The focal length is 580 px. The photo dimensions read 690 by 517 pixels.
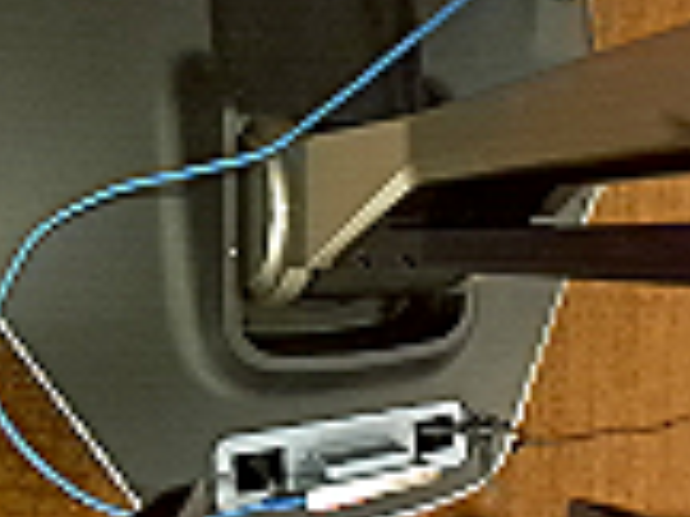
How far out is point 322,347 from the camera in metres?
0.42

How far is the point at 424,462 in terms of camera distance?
0.47 metres

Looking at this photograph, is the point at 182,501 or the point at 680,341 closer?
the point at 182,501

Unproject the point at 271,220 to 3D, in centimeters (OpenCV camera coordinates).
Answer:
(-4.3, -2.2, 33.6)

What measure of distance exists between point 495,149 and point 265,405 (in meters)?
0.26

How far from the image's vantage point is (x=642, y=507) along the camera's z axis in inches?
45.62

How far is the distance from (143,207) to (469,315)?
26.3 cm

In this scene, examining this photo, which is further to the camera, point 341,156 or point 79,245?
point 79,245

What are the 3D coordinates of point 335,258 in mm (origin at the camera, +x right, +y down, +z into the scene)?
(-6, 0, 314)

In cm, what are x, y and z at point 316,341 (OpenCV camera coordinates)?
(-2.3, 6.3, 44.1)

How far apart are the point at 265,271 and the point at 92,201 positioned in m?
0.12

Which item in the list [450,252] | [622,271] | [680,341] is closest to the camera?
[622,271]

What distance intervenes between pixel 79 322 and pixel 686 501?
128.1 centimetres

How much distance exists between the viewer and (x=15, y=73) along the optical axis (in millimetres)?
344

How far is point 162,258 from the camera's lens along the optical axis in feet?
1.22

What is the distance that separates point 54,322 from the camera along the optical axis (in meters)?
0.34

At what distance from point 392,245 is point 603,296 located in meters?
0.95

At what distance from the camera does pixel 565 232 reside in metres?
0.21

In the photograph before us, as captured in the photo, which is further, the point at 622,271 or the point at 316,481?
the point at 316,481

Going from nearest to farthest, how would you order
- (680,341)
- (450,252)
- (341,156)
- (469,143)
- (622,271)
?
(622,271) < (469,143) < (450,252) < (341,156) < (680,341)

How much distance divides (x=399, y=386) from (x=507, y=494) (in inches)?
25.92

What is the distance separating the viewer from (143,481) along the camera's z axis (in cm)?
36.3

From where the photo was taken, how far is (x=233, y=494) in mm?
387
